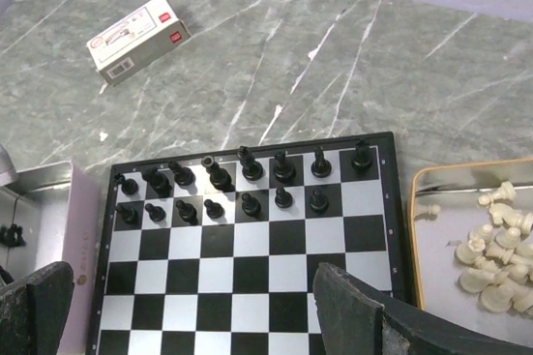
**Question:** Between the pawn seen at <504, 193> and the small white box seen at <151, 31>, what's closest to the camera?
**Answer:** The pawn

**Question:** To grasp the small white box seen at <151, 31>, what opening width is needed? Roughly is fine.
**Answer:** 6 cm

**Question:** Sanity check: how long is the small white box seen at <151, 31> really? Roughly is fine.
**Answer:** 11 cm

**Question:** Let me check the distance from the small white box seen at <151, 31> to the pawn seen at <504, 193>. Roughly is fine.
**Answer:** 39 cm

